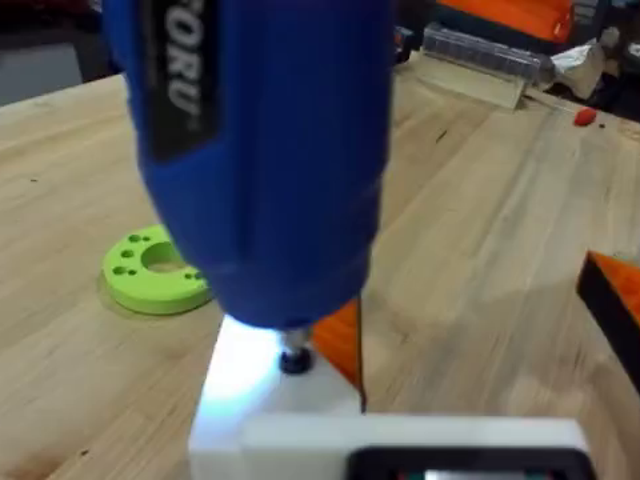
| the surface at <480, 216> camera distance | 0.519 m |
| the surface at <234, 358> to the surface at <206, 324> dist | 0.257 m |
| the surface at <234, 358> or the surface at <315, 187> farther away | the surface at <234, 358> |
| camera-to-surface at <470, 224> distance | 0.505 m |
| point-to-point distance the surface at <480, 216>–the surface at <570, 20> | 0.455 m |
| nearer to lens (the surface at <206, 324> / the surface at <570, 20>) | the surface at <206, 324> |
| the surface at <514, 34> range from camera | 0.759 m |
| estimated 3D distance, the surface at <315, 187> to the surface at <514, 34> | 0.803 m |
